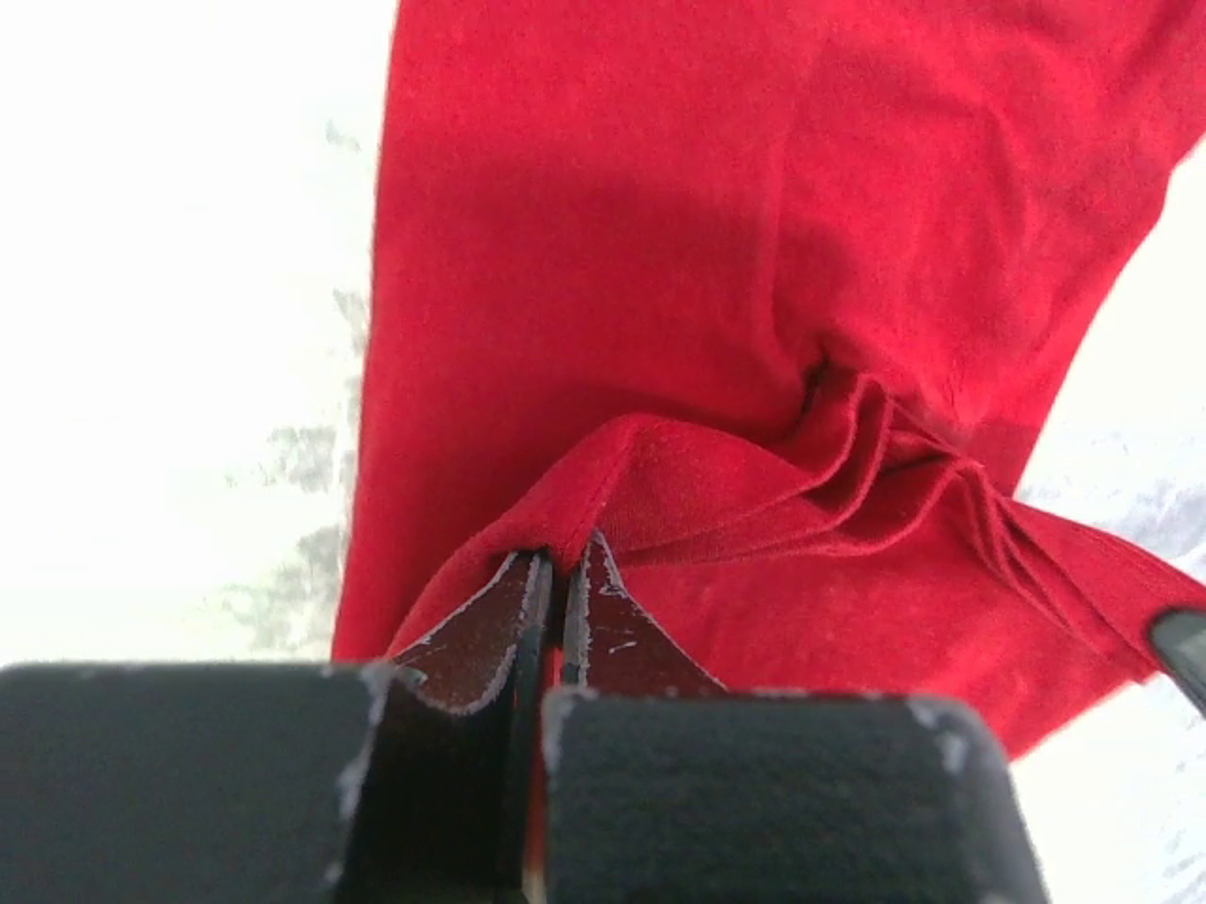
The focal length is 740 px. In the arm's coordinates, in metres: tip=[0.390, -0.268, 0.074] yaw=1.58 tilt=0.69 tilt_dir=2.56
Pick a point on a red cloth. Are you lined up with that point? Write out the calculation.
Red cloth: at (743, 281)
Where the gripper would land, going straight down: (498, 467)
Gap right in the image ~ 0.067 m
Gap up in the image ~ 0.046 m
Image right, in the arm's axes = (cos(yaw), sin(yaw)) = (cos(1.58), sin(1.58)) = (-0.009, 1.000)
Image up, in the arm's axes = (-sin(yaw), cos(yaw)) = (-1.000, -0.009)
Move = gap right * image right + gap up * image up = 0.067 * (-0.009, 1.000) + 0.046 * (-1.000, -0.009) = (-0.047, 0.067) m
New position = tip + move = (0.390, -0.268) + (-0.047, 0.067) = (0.343, -0.201) m
Distance to move = sqrt((-0.047)**2 + 0.067**2) = 0.082 m
Lined up (within 0.02 m)? 0.082 >= 0.02, so no
